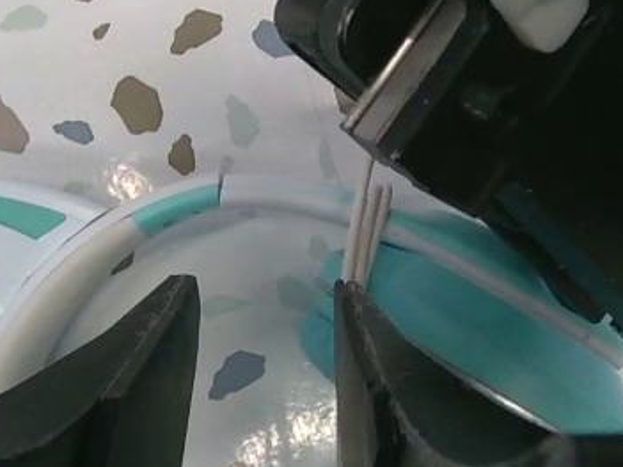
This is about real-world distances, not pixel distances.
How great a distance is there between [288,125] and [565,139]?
0.145 meters

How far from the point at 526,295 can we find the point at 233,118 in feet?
0.363

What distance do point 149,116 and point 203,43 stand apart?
2.9 centimetres

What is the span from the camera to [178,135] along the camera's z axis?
0.216m

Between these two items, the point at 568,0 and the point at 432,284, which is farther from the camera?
the point at 432,284

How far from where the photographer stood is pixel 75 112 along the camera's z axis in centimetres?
20.9

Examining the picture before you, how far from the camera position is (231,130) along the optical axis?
219mm

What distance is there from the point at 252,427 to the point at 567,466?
7.40 inches

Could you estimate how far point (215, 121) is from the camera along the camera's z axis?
21.8cm

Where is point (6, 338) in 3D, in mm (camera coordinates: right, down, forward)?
(-85, 29, 192)

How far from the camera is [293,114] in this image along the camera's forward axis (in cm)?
22.4

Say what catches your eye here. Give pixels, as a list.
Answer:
- thin whitish cord [368,228]
- pale headband [167,217]

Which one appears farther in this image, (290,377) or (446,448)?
(290,377)

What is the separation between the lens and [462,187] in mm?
83

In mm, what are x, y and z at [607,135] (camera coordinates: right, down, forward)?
(38, -13, 88)

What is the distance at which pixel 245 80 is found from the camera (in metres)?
0.221

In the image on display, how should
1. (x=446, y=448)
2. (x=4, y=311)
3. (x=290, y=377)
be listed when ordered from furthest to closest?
(x=290, y=377) → (x=4, y=311) → (x=446, y=448)

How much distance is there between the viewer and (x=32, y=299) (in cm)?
19.0
